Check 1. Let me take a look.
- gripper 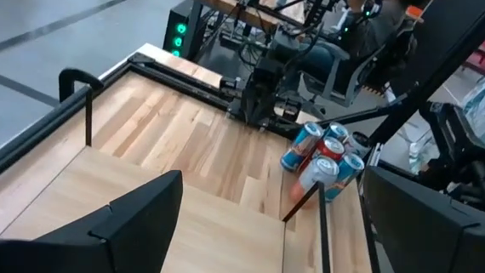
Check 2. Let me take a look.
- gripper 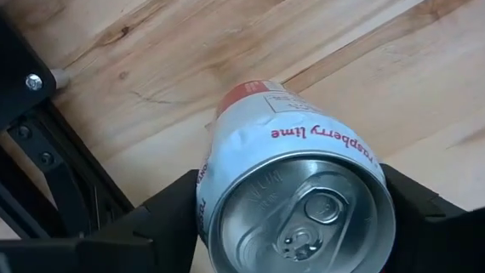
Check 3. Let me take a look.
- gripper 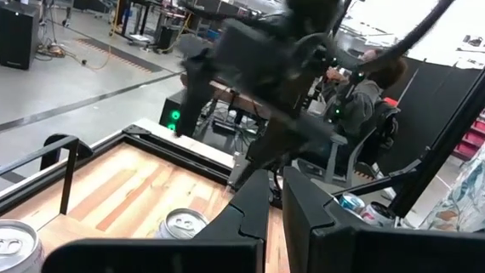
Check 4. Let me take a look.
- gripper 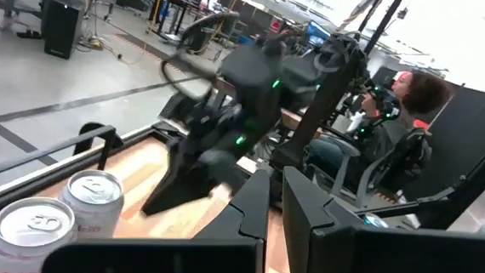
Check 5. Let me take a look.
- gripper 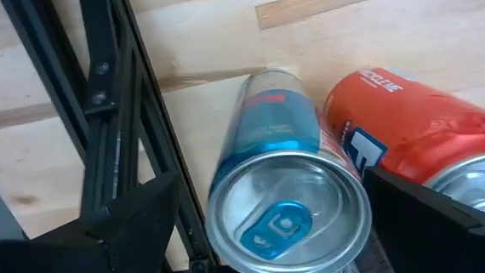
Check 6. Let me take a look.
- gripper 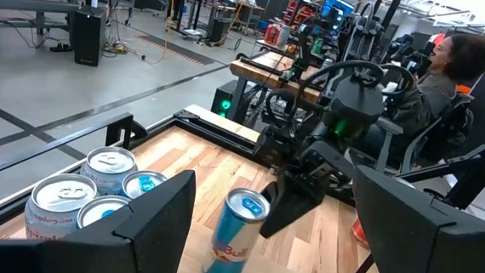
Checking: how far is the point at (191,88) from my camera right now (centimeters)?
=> 357.0 centimeters from the camera.
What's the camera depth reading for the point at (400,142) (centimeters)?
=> Roughly 168.3 centimeters from the viewpoint.
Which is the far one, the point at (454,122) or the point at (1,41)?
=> The point at (1,41) is deeper.
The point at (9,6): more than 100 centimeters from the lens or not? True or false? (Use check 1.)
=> true
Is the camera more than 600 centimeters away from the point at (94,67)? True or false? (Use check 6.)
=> false
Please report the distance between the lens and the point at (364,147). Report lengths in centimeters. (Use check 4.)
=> It's about 187.8 centimeters away.
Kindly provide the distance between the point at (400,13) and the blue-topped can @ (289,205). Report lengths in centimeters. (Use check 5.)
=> Around 16.5 centimeters, point to point.
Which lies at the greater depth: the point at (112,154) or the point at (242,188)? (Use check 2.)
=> Looks like the point at (112,154).
